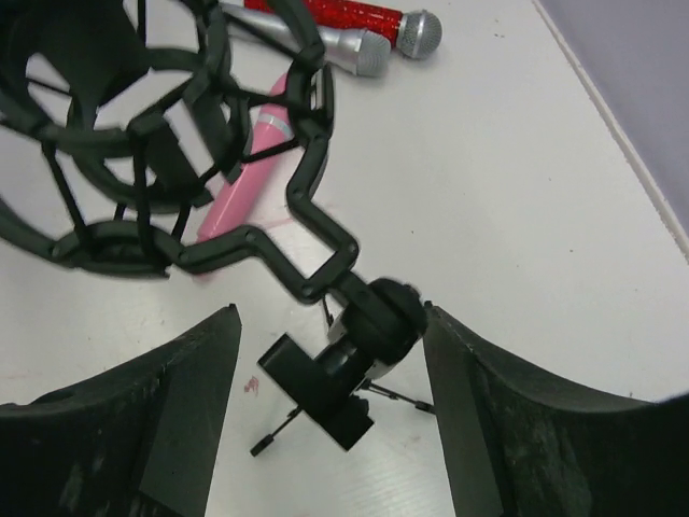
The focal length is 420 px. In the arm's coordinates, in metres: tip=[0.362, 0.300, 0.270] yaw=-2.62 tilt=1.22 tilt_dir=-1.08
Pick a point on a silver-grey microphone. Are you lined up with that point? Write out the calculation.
Silver-grey microphone: at (360, 51)
Going straight down, the gripper lands at: (330, 316)
Error right in the picture ≈ 0.039 m
Error up in the picture ≈ 0.336 m
Picture right, in the arm's axes = (cos(yaw), sin(yaw)) = (cos(-2.62), sin(-2.62)) = (-0.867, -0.498)
Picture up, in the arm's axes = (-sin(yaw), cos(yaw)) = (0.498, -0.867)
Move = error right × picture right + error up × picture up = 0.039 × (-0.867, -0.498) + 0.336 × (0.498, -0.867) = (0.134, -0.311) m
New position = tip + move = (0.362, 0.300) + (0.134, -0.311) = (0.496, -0.011) m
Length of the move = √(0.134² + (-0.311)²) = 0.339 m
Lined up (within 0.02 m)? 0.339 ≥ 0.02, so no
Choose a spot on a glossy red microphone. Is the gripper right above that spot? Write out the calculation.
Glossy red microphone: at (415, 32)
Going straight down, the gripper lands at: (330, 316)
Error right in the picture ≈ 0.100 m
Error up in the picture ≈ 0.366 m
Picture right, in the arm's axes = (cos(yaw), sin(yaw)) = (cos(-2.62), sin(-2.62)) = (-0.867, -0.498)
Picture up, in the arm's axes = (-sin(yaw), cos(yaw)) = (0.498, -0.867)
Move = error right × picture right + error up × picture up = 0.100 × (-0.867, -0.498) + 0.366 × (0.498, -0.867) = (0.096, -0.367) m
New position = tip + move = (0.362, 0.300) + (0.096, -0.367) = (0.458, -0.067) m
Length of the move = √(0.096² + (-0.367)²) = 0.379 m
Lined up (within 0.02 m)? 0.379 ≥ 0.02, so no
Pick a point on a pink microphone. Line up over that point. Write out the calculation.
Pink microphone: at (228, 212)
Going straight down, the gripper lands at: (330, 316)
Error right in the picture ≈ -0.089 m
Error up in the picture ≈ 0.149 m
Picture right, in the arm's axes = (cos(yaw), sin(yaw)) = (cos(-2.62), sin(-2.62)) = (-0.867, -0.498)
Picture up, in the arm's axes = (-sin(yaw), cos(yaw)) = (0.498, -0.867)
Move = error right × picture right + error up × picture up = -0.089 × (-0.867, -0.498) + 0.149 × (0.498, -0.867) = (0.151, -0.085) m
New position = tip + move = (0.362, 0.300) + (0.151, -0.085) = (0.513, 0.215) m
Length of the move = √(0.151² + (-0.085)²) = 0.173 m
Lined up to begin with (within 0.02 m)? 0.173 ≥ 0.02, so no
